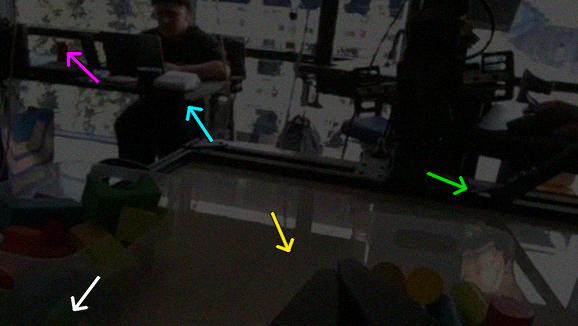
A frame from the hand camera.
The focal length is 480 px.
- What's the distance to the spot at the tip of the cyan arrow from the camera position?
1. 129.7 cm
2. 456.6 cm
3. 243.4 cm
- 3
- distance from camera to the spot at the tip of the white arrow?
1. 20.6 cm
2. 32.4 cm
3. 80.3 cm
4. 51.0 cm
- 2
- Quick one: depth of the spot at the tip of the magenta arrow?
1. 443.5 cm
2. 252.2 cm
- 2
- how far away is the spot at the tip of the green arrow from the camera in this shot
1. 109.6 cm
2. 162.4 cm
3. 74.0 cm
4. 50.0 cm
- 3
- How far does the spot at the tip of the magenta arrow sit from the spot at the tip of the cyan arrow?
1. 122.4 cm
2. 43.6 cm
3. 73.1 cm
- 3
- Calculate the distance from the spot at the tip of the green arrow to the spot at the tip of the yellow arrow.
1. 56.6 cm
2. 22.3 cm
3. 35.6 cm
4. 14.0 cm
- 3
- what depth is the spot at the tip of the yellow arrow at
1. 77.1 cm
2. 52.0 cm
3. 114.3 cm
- 2
